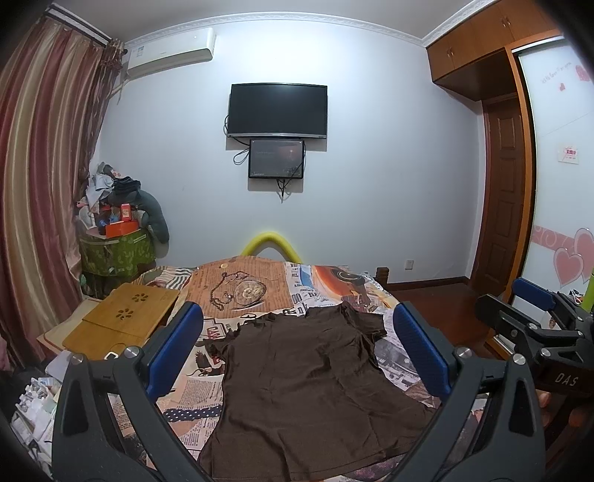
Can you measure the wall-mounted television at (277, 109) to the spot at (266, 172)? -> Approx. 19.2 inches.
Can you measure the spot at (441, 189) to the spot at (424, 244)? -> Approx. 22.3 inches.
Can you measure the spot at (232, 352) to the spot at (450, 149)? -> Approx. 93.1 inches.
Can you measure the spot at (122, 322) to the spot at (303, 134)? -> Approx. 61.6 inches.
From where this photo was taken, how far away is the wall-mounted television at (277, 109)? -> Approx. 57.8 inches.
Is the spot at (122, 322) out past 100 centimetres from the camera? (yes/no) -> No.
